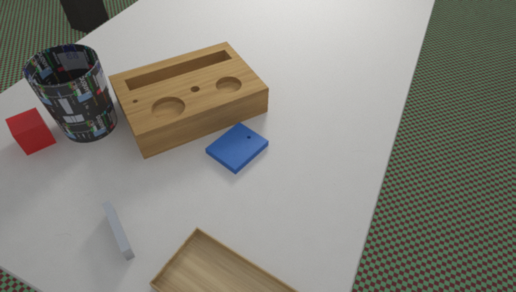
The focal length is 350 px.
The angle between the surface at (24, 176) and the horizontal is 0 degrees.
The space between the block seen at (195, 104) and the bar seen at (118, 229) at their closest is 0.090 m.
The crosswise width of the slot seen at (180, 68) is 0.031 m.
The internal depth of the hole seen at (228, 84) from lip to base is 0.011 m.
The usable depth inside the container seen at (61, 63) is 0.119 m.
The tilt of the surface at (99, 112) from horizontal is 86 degrees.
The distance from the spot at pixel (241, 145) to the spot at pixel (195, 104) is 0.095 m.
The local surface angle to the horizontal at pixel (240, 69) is 0 degrees.
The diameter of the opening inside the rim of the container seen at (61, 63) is 0.095 m.
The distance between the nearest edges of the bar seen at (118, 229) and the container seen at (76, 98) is 0.137 m.
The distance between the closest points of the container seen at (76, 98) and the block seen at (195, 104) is 0.007 m.
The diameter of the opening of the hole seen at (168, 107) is 0.051 m.
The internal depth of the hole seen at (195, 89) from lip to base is 0.011 m.
